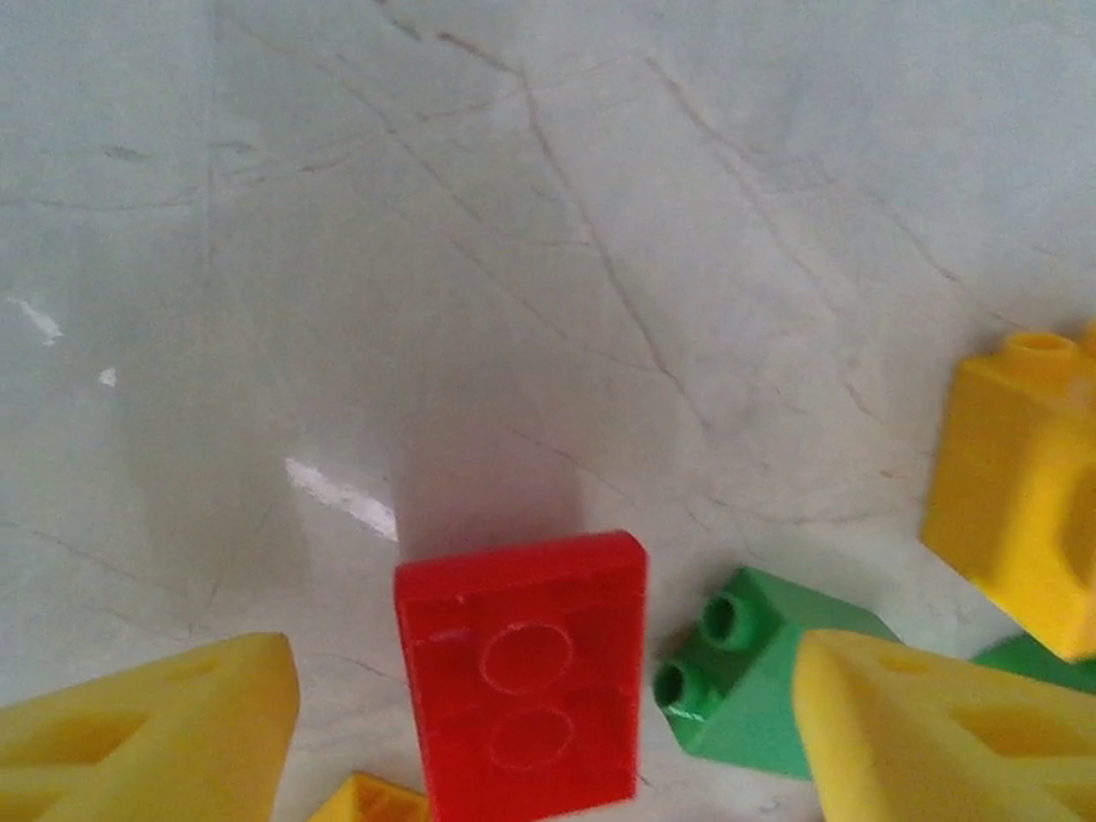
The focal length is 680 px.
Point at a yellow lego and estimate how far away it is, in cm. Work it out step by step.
Position in the image: (1019, 497)
Endpoints: (1008, 339), (1008, 613)
Apparent size = 613 - 339 = 274 px
Physical size ≈ 4.5 cm
Distance from the camera = focal length · physical size / apparent size = 680 · 4.5 / 274 = 11.2 cm
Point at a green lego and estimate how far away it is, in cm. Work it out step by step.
Position in the image: (762, 677)
Endpoints: (711, 761), (813, 591)
Apparent size = √((813 - 711)² + (761 - 591)²) = 198 px
Physical size ≈ 3.6 cm
Distance from the camera = focal length · physical size / apparent size = 680 · 3.6 / 198 = 12.4 cm
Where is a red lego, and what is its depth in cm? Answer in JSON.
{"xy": [523, 694], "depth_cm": 9.2}
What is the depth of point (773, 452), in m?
0.112
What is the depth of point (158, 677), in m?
0.076
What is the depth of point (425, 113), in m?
0.079
